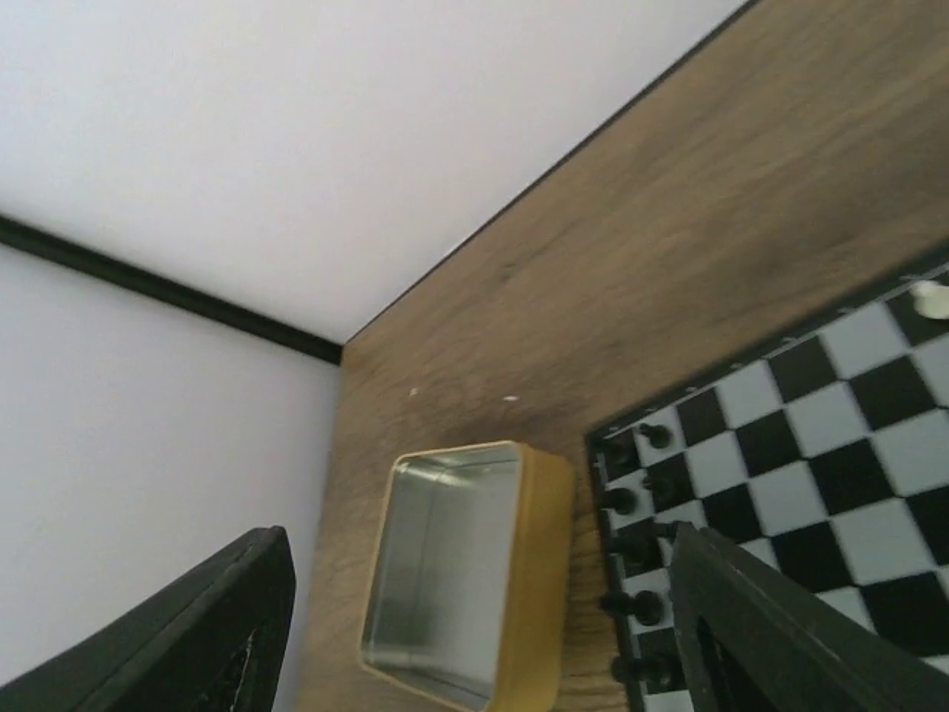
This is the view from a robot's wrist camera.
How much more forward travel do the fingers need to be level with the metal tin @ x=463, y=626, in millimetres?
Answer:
266 millimetres
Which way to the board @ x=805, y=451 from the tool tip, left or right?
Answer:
Right
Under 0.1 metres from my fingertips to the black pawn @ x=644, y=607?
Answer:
No
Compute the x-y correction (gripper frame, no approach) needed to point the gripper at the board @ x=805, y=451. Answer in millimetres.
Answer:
170 millimetres right, 100 millimetres down
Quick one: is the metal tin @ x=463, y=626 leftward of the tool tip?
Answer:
Yes
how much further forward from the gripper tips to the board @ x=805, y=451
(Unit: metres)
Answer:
0.18 metres
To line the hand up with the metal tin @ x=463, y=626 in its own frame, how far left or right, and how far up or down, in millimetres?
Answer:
12 millimetres left, 334 millimetres down
